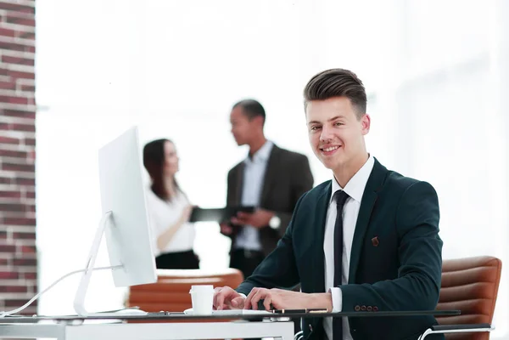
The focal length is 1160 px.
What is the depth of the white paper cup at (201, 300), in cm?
312.6
